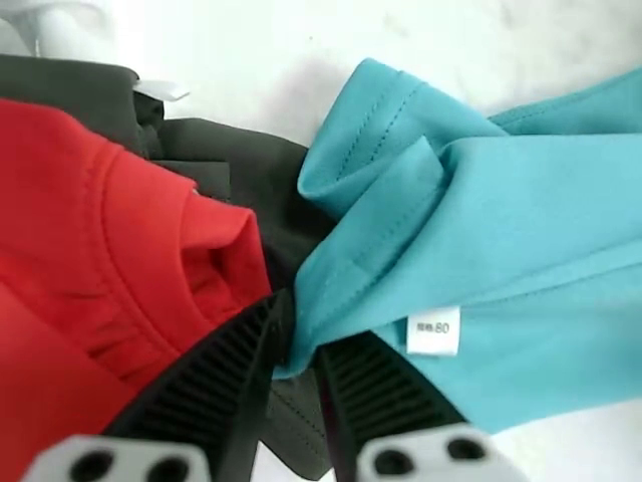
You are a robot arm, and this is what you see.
I need to know: is point [221, 199] nearer the camera than point [111, 157] is?
A) Yes B) No
B) No
the camera and the red shirt located at [90, 251] more than 10 in apart?
A) No B) Yes
A) No
Now determine: point [97, 392] or point [332, 44], which is farther from the camera?
A) point [97, 392] B) point [332, 44]
B) point [332, 44]
Determine the distance from point [111, 157] to the red shirt located at [90, 251].
A) 0.1 in B) 0.2 in C) 0.4 in D) 0.9 in
D) 0.9 in
how far away is point [234, 78] from point [574, 317]
A) 5.8 in B) 11.4 in C) 22.6 in D) 2.9 in
A) 5.8 in
Of point [18, 314] and point [234, 78], which lies nearer to the camera?
A) point [18, 314] B) point [234, 78]
A) point [18, 314]
What's the distance to point [574, 317] from the camera position?
A) 5.6 in B) 9.3 in
A) 5.6 in
